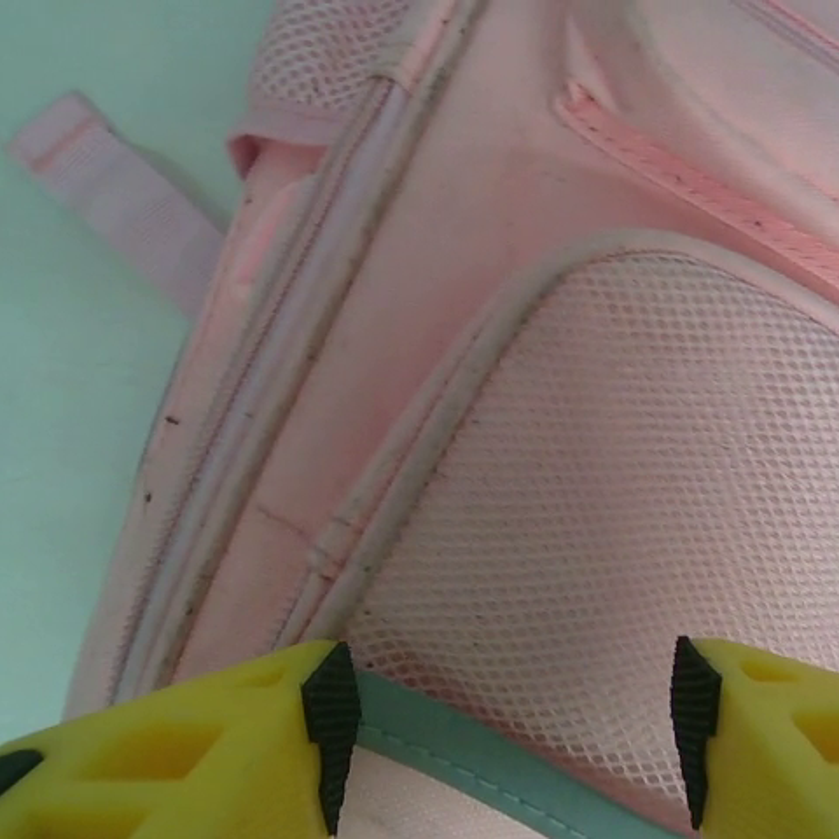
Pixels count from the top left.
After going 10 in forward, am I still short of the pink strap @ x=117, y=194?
no
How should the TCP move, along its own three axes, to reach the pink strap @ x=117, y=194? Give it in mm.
117 mm left, then 44 mm up, then 142 mm forward
